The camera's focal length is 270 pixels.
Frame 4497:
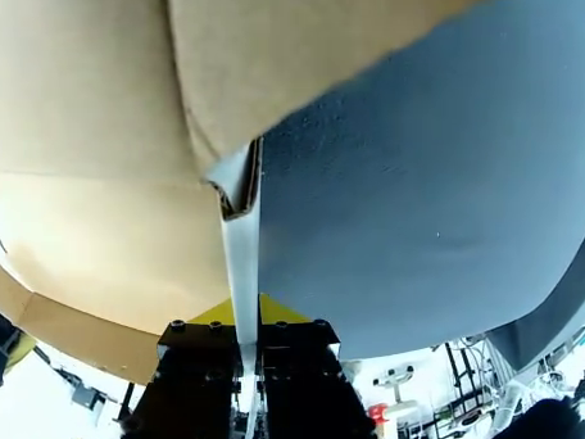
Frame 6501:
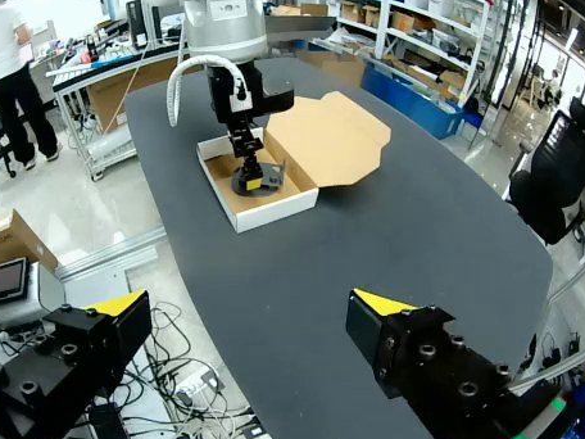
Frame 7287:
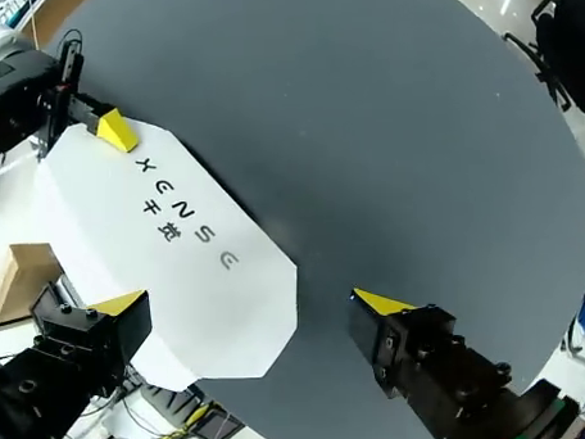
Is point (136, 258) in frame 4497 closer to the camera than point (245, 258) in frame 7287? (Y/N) Y.
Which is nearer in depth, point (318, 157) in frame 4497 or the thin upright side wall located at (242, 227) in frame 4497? The thin upright side wall located at (242, 227) in frame 4497.
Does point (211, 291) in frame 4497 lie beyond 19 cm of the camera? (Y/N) N.
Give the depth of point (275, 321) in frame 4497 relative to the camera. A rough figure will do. Approximately 9 cm.
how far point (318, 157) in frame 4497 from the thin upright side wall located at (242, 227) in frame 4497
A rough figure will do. Approximately 9 cm.
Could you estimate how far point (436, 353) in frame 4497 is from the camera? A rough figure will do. Approximately 194 cm.
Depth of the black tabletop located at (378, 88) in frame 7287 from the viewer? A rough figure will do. Approximately 28 cm.
